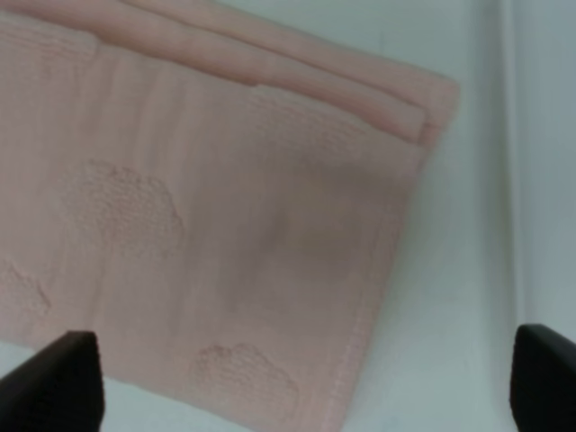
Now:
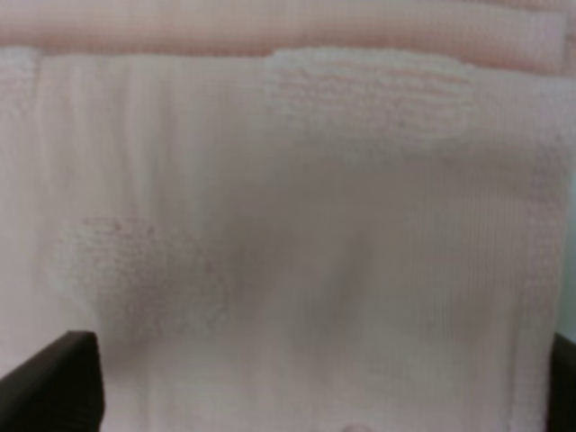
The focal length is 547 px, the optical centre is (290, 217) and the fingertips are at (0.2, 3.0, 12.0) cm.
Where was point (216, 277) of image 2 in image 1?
[178, 221]
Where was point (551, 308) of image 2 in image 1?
[384, 282]
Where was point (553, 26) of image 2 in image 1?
[417, 116]
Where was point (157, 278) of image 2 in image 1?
[134, 214]
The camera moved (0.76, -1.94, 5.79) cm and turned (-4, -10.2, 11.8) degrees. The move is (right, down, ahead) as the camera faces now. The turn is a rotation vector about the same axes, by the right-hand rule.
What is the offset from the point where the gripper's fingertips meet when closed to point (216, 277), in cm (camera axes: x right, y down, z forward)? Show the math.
Same point in image 1: (178, 221)
Lens distortion: small
Without the rotation = (178, 221) rotated by (4, 10.2, -11.8) degrees = (275, 196)
Shift in y = 196 - 277 = -81 px
Pixels from centre = 196 - 217 = -21 px
Depth = (focal length * move down - pixels from centre * move ahead) / shift = (547 * (-1.94) - (-21) * 5.79) / (-81) = (-1061.18 - (-121.59)) / (-81) = -939.59 / (-81) = 11.6 cm
Right of the camera = (x - centre x) * depth / focal length = (216 - 290) * 11.6 / 547 = -1.6 cm
Down from the camera = (y - centre y) * depth / focal length = (277 - 217) * 11.6 / 547 = 1.3 cm
Offset = (right, down, depth) - fingertips = (-1.6, 1.3, 11.6) - (0.2, 3.0, 12.0) = (-1.8, -1.7, -0.4) cm
Between the fingers? maybe
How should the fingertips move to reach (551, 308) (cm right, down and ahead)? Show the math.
Same point in image 1: (384, 282)
Lens distortion: small
Without the rotation = (384, 282) rotated by (4, 10.2, -11.8) degrees = (495, 214)
Shift in y = 214 - 308 = -94 px
Pixels from centre = 214 - 217 = -3 px
Depth = (focal length * move down - pixels from centre * move ahead) / shift = (547 * (-1.94) - (-3) * 5.79) / (-94) = (-1061.18 - (-17.37)) / (-94) = -1043.81 / (-94) = 11.1 cm
Right of the camera = (x - centre x) * depth / focal length = (551 - 290) * 11.1 / 547 = 5.3 cm
Down from the camera = (y - centre y) * depth / focal length = (308 - 217) * 11.1 / 547 = 1.8 cm
Offset = (right, down, depth) - fingertips = (5.3, 1.8, 11.1) - (0.2, 3.0, 12.0) = (5.1, -1.2, -0.9) cm
Between the fingers? maybe
